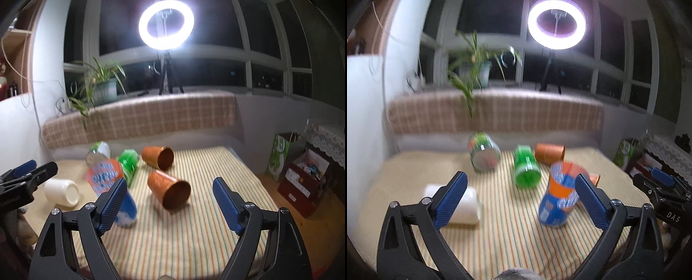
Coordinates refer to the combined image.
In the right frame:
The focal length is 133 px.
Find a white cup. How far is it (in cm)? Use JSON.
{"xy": [467, 204], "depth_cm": 18.1}
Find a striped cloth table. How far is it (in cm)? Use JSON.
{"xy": [497, 215], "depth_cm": 23.2}
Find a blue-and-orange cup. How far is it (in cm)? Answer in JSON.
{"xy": [560, 193], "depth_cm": 17.5}
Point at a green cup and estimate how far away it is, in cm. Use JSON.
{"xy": [526, 170], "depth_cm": 28.8}
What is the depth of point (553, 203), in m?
0.184
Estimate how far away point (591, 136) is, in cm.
58.3
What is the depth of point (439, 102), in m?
0.369
